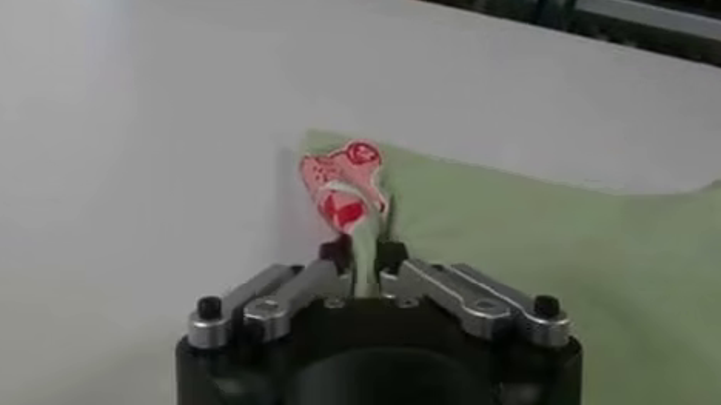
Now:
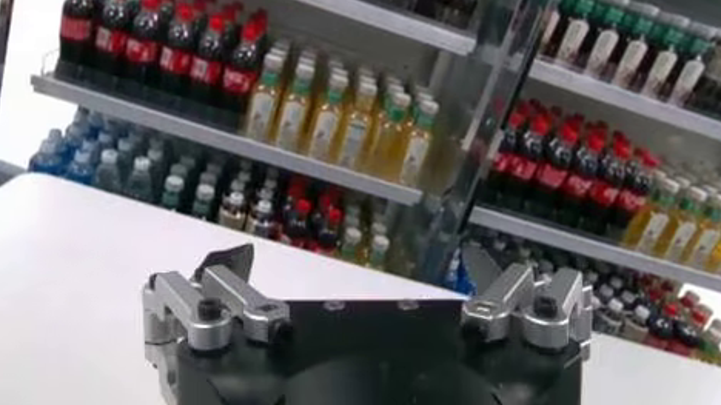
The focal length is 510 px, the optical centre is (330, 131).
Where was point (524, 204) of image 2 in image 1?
out of view
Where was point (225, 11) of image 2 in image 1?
out of view
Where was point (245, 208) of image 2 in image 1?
hidden
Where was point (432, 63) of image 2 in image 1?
out of view
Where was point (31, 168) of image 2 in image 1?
out of view
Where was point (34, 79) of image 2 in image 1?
out of view
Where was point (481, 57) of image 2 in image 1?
out of view
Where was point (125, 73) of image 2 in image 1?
out of view
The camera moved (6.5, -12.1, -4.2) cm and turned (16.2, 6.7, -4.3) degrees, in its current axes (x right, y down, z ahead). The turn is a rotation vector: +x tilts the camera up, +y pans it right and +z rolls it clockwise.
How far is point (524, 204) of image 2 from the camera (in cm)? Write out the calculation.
In image 1: out of view, so can't triangulate
Depth by eye ≈ 121.4 cm
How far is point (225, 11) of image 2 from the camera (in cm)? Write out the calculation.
In image 1: out of view, so can't triangulate
Depth by eye ≈ 121.7 cm
